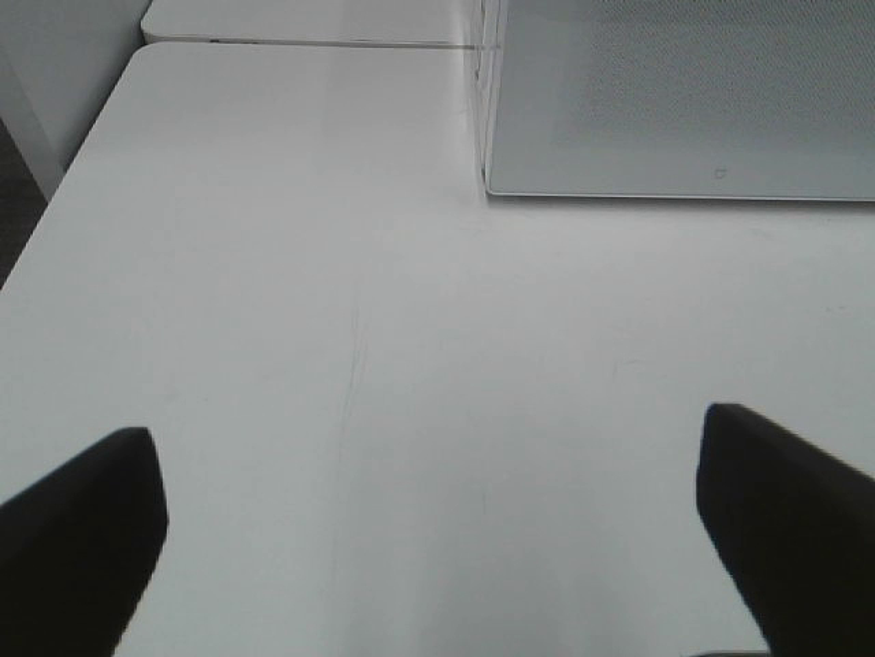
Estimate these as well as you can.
Horizontally speaking, is the microwave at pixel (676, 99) right of the tool tip?
A: Yes B: No
A

Determine if the end effector, advanced 30 inches along its pointing direction, would still be short of the microwave.
A: No B: Yes
A

In the gripper's camera frame: up or down to point at the microwave?
A: up B: down
A

